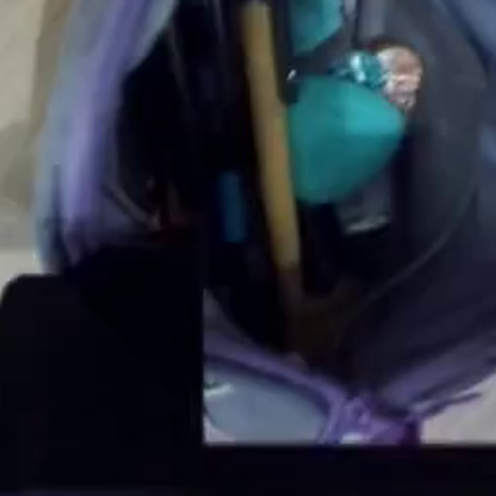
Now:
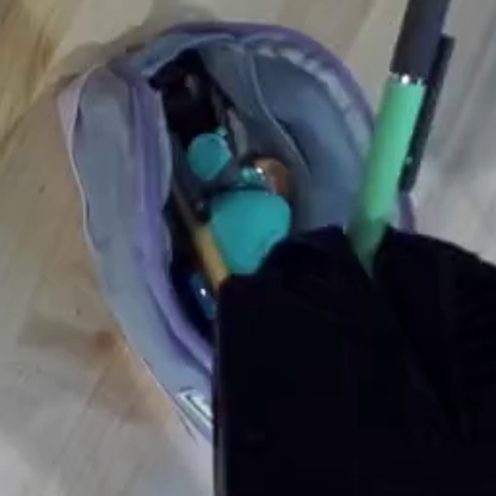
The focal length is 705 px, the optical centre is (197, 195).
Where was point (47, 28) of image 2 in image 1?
out of view
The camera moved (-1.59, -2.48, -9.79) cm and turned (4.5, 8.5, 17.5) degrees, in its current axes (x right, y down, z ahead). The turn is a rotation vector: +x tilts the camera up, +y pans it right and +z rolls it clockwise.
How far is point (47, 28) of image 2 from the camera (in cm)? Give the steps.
Same point in image 1: out of view, so can't triangulate
Estimated depth ~ 30.6 cm
